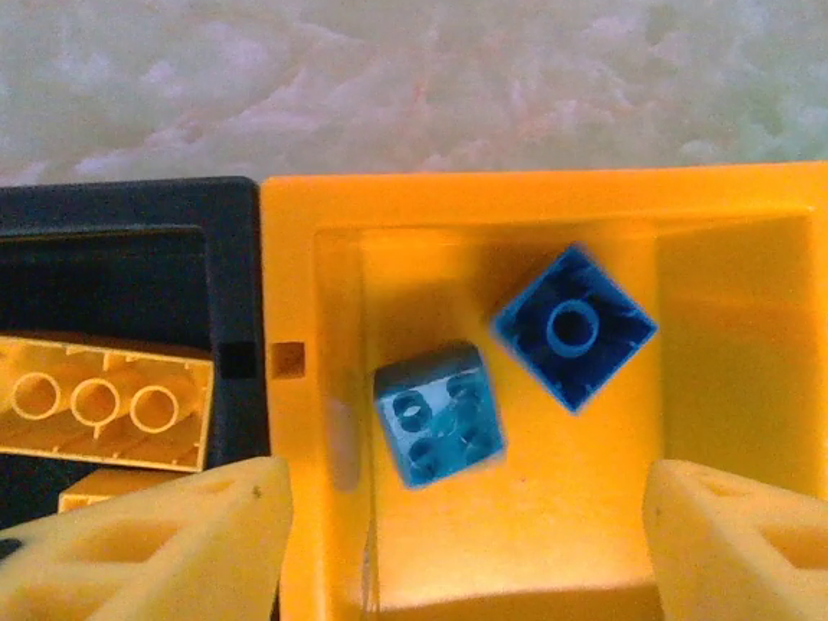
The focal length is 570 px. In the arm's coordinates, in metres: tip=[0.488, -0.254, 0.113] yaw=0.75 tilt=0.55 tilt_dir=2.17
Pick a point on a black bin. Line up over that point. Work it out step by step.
Black bin: pixel (131, 202)
Going straight down, the gripper lands at: (448, 389)
Offset right in the picture ≈ -0.062 m
Offset up in the picture ≈ 0.043 m
Picture right, in the arm's axes = (cos(yaw), sin(yaw)) = (cos(0.75), sin(0.75)) = (0.732, 0.682)
Picture up, in the arm's axes = (-sin(yaw), cos(yaw)) = (-0.682, 0.732)
Move = offset right × picture right + offset up × picture up = -0.062 × (0.732, 0.682) + 0.043 × (-0.682, 0.732) = (-0.075, -0.011) m
New position = tip + move = (0.488, -0.254) + (-0.075, -0.011) = (0.413, -0.265) m
Length of the move = √((-0.075)² + (-0.011)²) = 0.076 m
Lined up before moving (within 0.02 m)? 0.076 ≥ 0.02, so no
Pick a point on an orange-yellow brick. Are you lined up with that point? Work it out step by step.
Orange-yellow brick: pixel (94, 396)
Going straight down, the gripper lands at: (448, 389)
Offset right in the picture ≈ -0.099 m
Offset up in the picture ≈ -0.004 m
Picture right, in the arm's axes = (cos(yaw), sin(yaw)) = (cos(0.75), sin(0.75)) = (0.732, 0.682)
Picture up, in the arm's axes = (-sin(yaw), cos(yaw)) = (-0.682, 0.732)
Move = offset right × picture right + offset up × picture up = -0.099 × (0.732, 0.682) + (-0.004) × (-0.682, 0.732) = (-0.070, -0.070) m
New position = tip + move = (0.488, -0.254) + (-0.070, -0.070) = (0.418, -0.324) m
Length of the move = √((-0.070)² + (-0.070)²) = 0.099 m
Lined up (within 0.02 m)? 0.099 ≥ 0.02, so no
